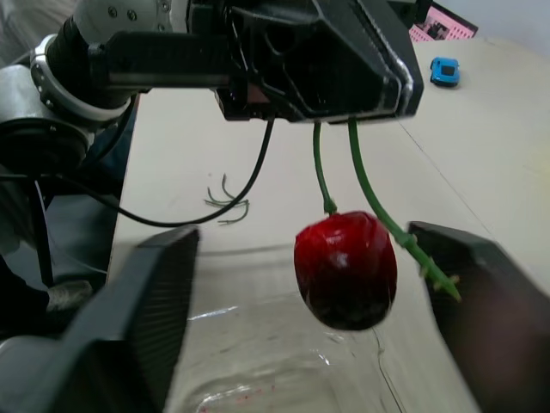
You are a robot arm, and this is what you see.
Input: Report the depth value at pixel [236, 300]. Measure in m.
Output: 0.298 meters
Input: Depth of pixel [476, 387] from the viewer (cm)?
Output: 7.1 centimeters
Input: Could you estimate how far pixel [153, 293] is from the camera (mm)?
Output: 66 millimeters
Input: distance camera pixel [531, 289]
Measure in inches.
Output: 2.5 inches
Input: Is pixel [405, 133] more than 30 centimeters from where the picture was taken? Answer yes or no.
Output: Yes
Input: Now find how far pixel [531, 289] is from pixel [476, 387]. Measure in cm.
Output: 2.5 centimeters
